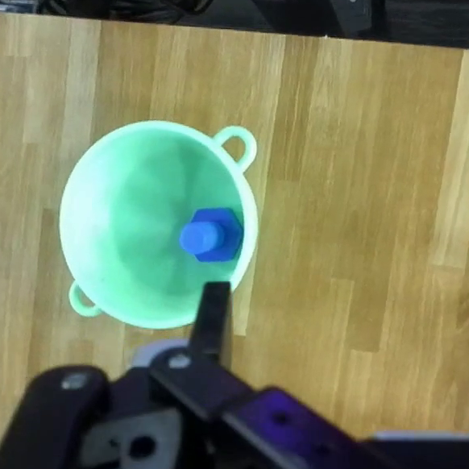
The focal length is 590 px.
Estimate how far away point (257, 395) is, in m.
0.097
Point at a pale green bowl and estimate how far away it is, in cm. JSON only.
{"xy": [124, 206], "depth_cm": 49.6}
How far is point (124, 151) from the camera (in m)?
0.462
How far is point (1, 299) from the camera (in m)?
0.544
